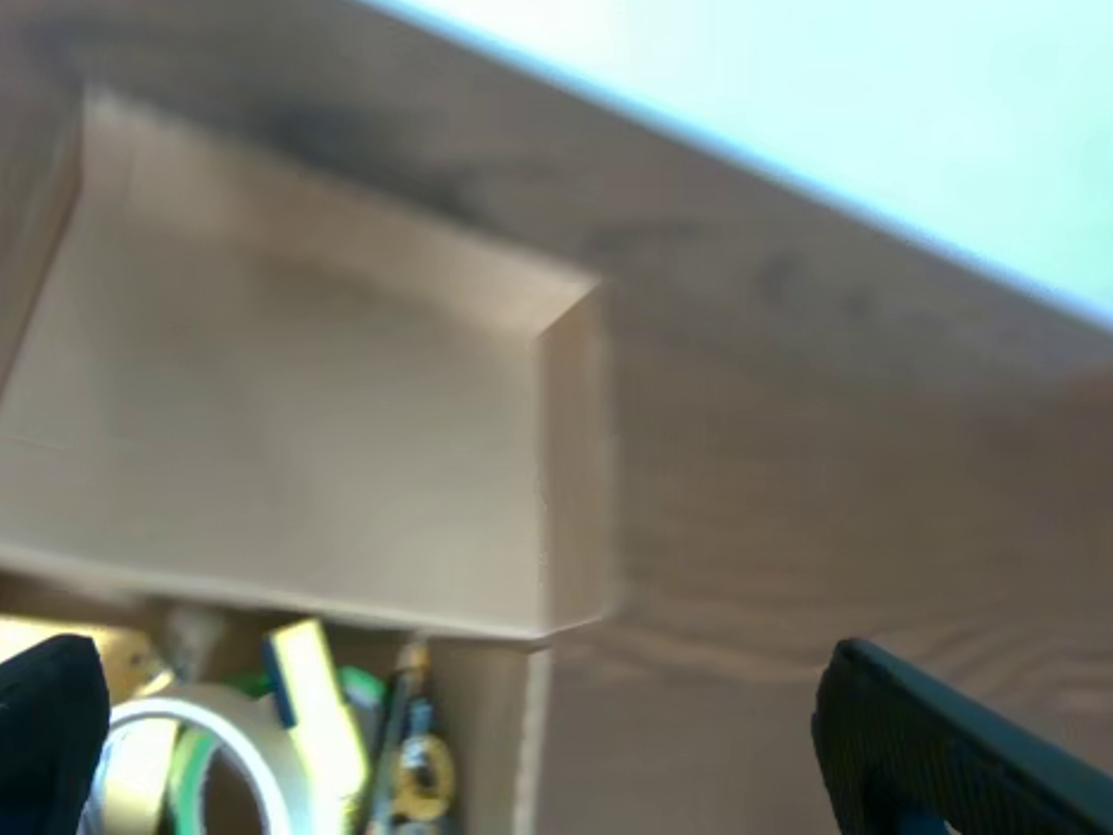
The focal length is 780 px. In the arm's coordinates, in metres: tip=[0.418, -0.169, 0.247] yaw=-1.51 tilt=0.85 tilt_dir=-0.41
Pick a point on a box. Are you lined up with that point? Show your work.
Box: pixel (272, 419)
Spot straight below the gripper: (165, 641)
Error right in the image ~ 0.015 m
Error up in the image ~ 0.074 m
Image right, in the arm's axes = (cos(yaw), sin(yaw)) = (cos(-1.51), sin(-1.51)) = (0.061, -0.998)
Image up, in the arm's axes = (-sin(yaw), cos(yaw)) = (0.998, 0.061)
Move = error right * image right + error up * image up = 0.015 * (0.061, -0.998) + 0.074 * (0.998, 0.061) = (0.075, -0.010) m
New position = tip + move = (0.418, -0.169) + (0.075, -0.010) = (0.493, -0.179) m
Distance to move = sqrt(0.075**2 + (-0.010)**2) = 0.076 m
Lined up (within 0.02 m)? 0.076 >= 0.02, so no
